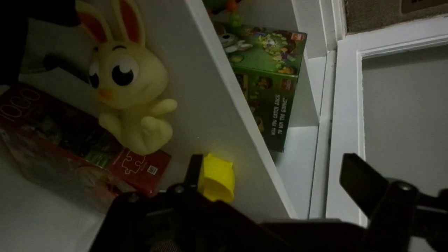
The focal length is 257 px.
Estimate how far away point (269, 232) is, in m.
0.08
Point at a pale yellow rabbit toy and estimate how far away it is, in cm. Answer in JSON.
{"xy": [136, 80], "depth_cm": 18.1}
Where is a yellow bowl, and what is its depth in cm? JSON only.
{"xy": [218, 175], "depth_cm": 26.5}
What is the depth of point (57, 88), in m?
0.28
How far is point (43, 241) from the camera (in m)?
0.44
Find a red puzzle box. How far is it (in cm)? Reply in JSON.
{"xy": [140, 168], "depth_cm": 29.6}
